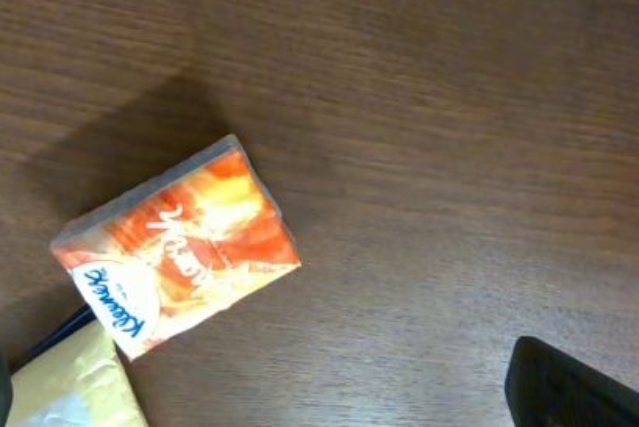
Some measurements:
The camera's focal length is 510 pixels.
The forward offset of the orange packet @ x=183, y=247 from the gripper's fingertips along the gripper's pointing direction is 7.6 cm.
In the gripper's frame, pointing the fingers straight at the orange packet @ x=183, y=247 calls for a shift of 2.6 cm to the left and 2.2 cm down.
